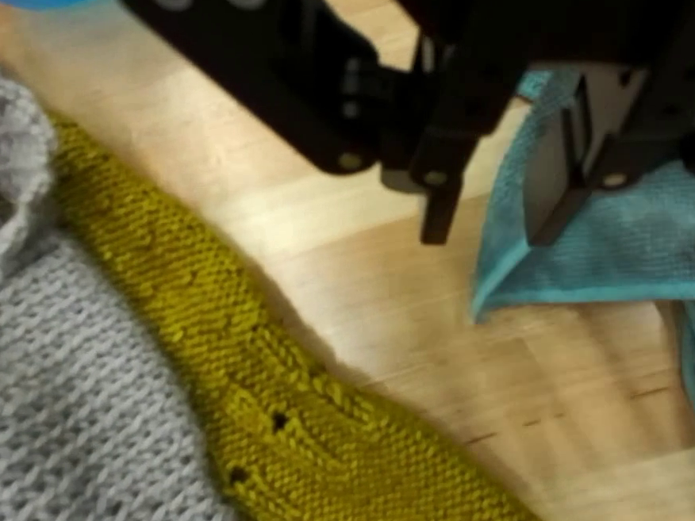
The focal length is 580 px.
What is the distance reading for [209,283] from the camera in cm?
19.2

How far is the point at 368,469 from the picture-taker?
0.18m

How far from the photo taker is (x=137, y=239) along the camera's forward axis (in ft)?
0.64

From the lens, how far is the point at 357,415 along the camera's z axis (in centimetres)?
18.2

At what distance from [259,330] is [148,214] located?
0.05 meters

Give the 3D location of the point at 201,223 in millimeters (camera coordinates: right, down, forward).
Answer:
(-48, -12, 195)

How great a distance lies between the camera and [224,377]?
0.19m

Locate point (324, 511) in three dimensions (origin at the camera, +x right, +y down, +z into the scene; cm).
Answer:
(-0.7, 7.8, 18.0)

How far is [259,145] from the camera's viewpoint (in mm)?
193

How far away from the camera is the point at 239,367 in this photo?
187 mm

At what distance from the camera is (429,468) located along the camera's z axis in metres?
0.18

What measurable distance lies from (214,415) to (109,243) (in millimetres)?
67

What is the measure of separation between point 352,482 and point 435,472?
0.03 metres
